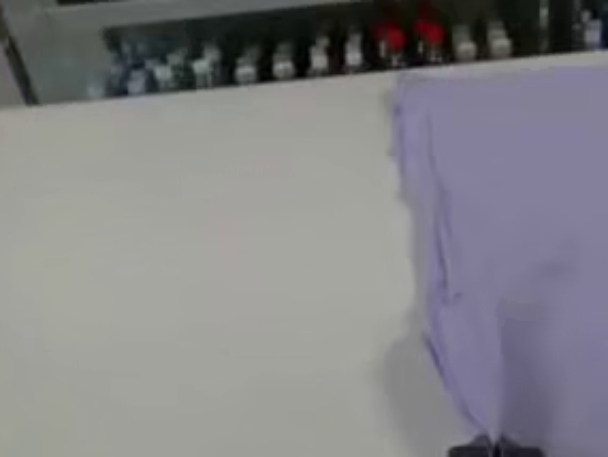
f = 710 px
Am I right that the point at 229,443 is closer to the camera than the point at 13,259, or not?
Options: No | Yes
Yes
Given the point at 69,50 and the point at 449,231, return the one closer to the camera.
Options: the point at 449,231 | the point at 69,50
the point at 449,231
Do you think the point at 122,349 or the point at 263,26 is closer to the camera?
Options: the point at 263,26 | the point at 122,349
the point at 122,349
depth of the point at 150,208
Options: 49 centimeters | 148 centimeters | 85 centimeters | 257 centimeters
49 centimeters
